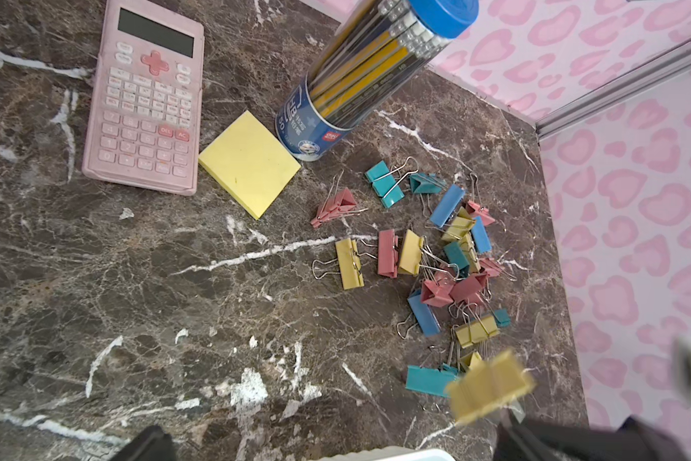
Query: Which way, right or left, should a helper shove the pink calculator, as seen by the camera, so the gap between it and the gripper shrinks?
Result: right
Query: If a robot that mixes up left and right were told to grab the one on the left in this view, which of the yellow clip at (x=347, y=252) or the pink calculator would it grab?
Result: the yellow clip
